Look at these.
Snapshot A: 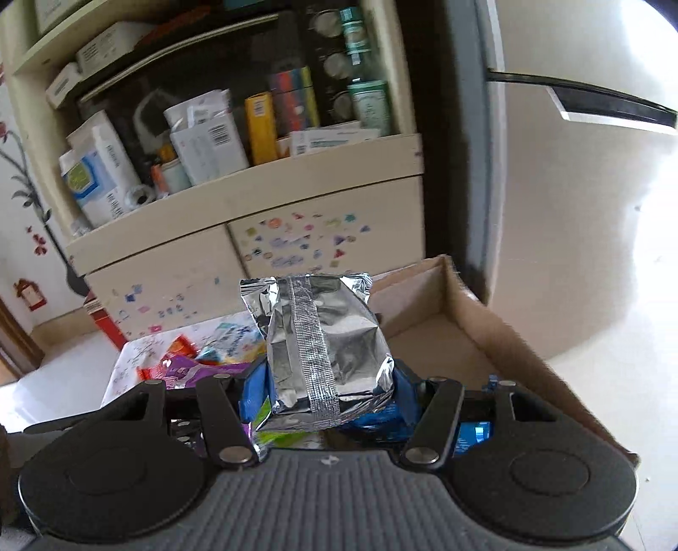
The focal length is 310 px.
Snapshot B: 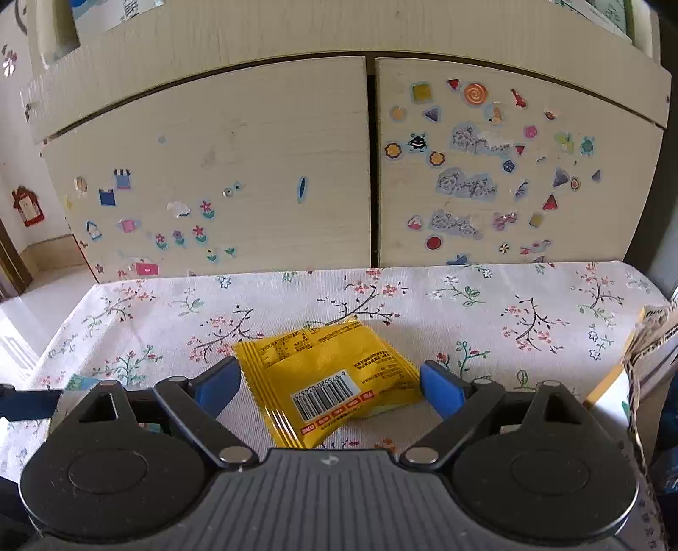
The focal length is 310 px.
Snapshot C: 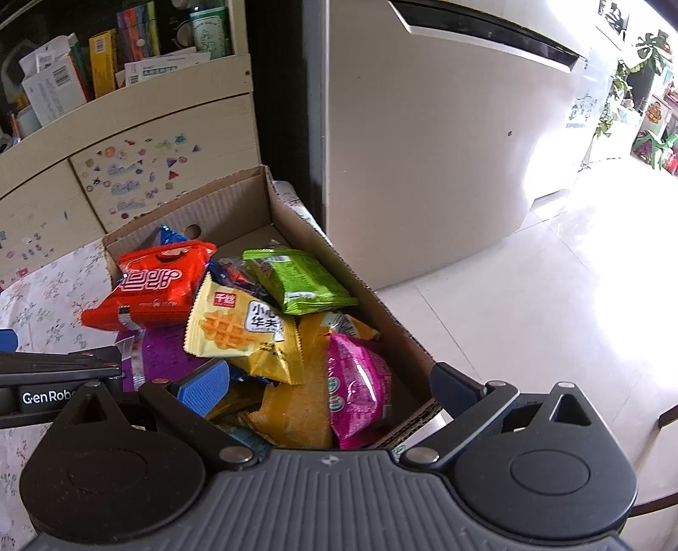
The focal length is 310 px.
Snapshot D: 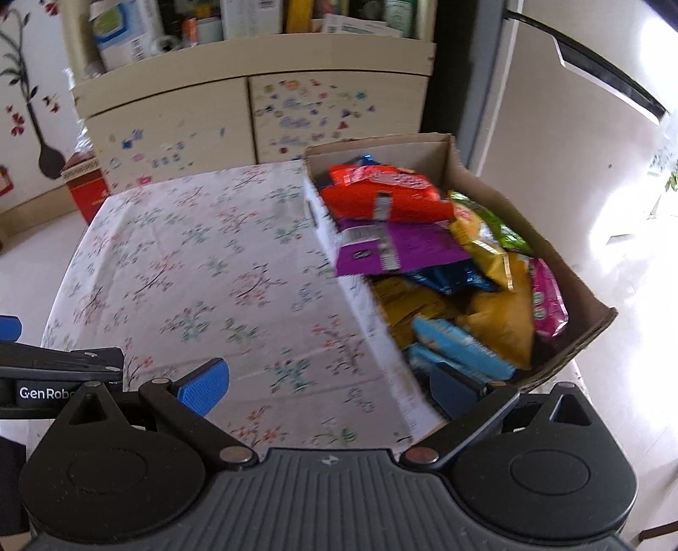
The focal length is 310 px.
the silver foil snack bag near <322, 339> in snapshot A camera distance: 13.6 centimetres
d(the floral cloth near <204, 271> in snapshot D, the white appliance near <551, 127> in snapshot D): 53.3 centimetres
